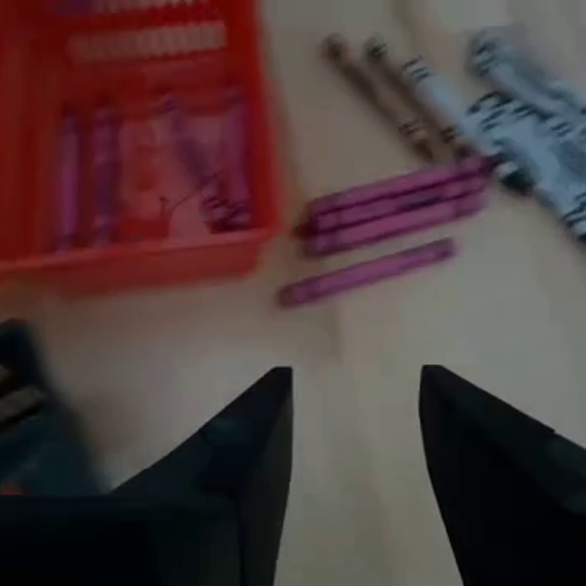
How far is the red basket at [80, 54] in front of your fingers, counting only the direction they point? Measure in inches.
7.6 inches
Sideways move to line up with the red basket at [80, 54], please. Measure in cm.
left: 12.6 centimeters
